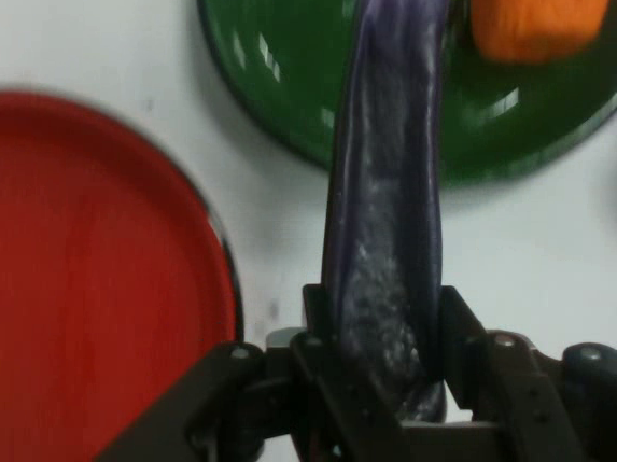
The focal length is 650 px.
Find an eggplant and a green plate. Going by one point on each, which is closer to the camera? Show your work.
Eggplant: pixel (383, 235), depth ≈ 17.3 cm
Green plate: pixel (276, 3), depth ≈ 33.6 cm
Depths: 17.3 < 33.6
Closer to the camera: eggplant
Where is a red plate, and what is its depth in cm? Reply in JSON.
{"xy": [82, 279], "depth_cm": 32.6}
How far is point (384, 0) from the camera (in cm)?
18.1
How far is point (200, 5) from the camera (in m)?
0.320
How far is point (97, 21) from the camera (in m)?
0.331
